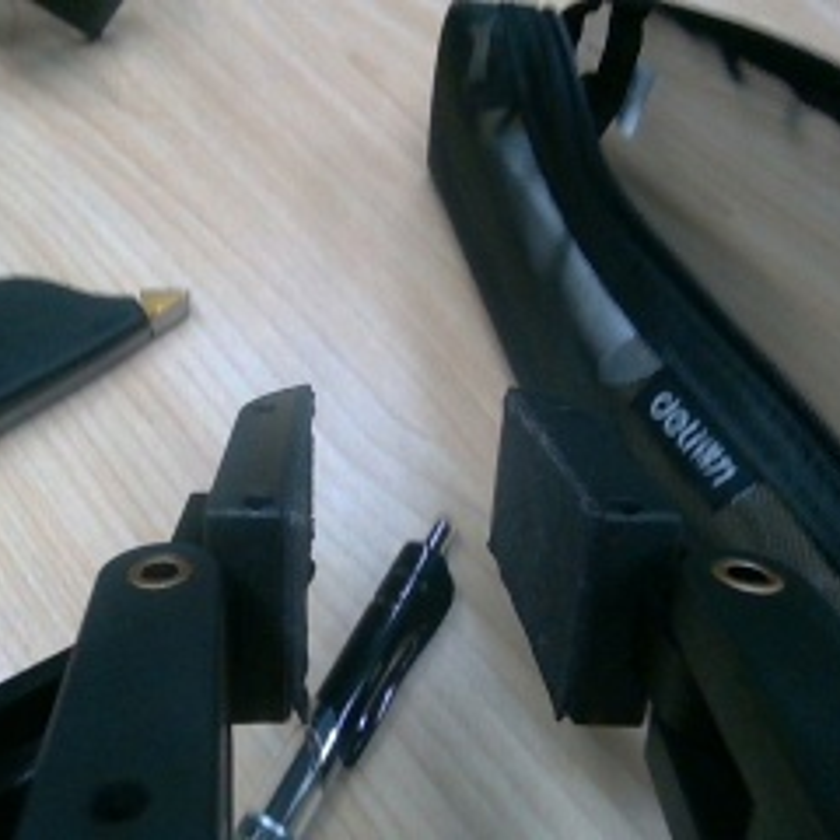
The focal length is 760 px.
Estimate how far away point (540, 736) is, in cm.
16.3
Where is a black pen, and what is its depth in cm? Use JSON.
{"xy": [400, 617], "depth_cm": 16.5}
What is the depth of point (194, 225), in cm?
23.7
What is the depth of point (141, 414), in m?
0.198
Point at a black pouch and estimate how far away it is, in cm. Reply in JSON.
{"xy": [712, 208], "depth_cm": 26.8}
